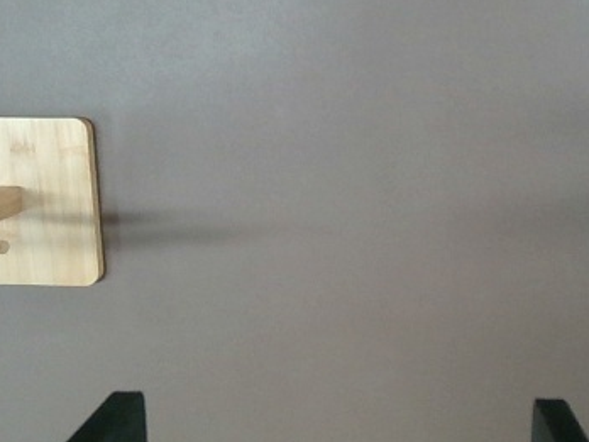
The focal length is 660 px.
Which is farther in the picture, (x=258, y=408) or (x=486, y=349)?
(x=258, y=408)

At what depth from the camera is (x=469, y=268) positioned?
1.995ft

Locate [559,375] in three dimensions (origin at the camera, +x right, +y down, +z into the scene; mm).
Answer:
(258, 151, 619)

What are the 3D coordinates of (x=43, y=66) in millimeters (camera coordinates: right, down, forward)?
(-227, -142, 625)

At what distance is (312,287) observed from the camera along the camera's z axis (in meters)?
0.636

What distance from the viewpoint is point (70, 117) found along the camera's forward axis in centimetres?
63.3

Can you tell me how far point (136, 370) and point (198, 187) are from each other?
199 millimetres

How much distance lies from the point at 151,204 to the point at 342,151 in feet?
0.618

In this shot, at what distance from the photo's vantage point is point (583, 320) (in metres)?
0.603

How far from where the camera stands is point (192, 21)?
594 millimetres

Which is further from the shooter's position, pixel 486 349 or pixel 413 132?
pixel 486 349

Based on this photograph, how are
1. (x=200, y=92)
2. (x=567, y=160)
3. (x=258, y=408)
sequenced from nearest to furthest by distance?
(x=567, y=160) → (x=200, y=92) → (x=258, y=408)

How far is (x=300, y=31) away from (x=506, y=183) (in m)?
0.233

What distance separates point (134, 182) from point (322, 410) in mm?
288

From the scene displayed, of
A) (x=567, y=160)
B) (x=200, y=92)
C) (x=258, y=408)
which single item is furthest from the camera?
(x=258, y=408)

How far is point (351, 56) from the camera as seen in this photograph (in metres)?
0.580

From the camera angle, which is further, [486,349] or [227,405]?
[227,405]

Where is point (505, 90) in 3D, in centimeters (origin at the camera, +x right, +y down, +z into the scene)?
(18.9, -11.7, 56.5)

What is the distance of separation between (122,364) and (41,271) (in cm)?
12.0

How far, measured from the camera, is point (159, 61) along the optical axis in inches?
23.92

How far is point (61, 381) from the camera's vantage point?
70.0 centimetres

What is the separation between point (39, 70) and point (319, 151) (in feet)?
0.873

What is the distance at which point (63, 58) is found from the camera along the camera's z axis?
0.620 m
